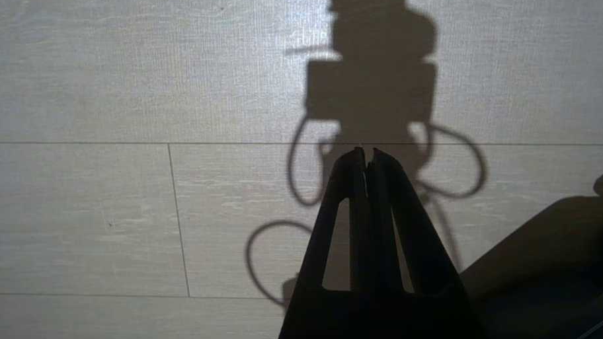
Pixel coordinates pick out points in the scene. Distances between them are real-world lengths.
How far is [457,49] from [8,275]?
58.6 centimetres

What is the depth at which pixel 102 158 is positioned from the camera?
0.48m

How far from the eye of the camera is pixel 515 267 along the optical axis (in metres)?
0.48

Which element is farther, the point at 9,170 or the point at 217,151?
the point at 9,170

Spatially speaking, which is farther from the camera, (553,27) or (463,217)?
(463,217)

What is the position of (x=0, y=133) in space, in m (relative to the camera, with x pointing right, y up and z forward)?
(-0.324, 0.038, 0.482)

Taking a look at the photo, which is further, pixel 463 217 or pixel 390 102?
pixel 463 217

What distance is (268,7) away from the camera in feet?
1.37

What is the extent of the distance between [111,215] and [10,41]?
0.664ft

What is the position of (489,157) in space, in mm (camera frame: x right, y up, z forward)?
(201, 13, 446)

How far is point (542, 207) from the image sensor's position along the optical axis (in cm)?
45.8

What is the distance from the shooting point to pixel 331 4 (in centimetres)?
41.1

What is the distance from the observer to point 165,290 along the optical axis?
0.53 metres

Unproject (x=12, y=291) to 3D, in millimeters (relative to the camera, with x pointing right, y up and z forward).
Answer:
(-363, -154, 554)

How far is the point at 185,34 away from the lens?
0.43 m

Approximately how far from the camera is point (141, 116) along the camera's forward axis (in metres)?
0.46

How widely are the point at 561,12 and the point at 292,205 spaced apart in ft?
1.08

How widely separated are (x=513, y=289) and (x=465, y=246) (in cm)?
8.1

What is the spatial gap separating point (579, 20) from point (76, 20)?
48.7 centimetres

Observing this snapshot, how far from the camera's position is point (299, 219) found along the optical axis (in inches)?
19.06

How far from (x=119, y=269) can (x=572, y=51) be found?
55.2 cm
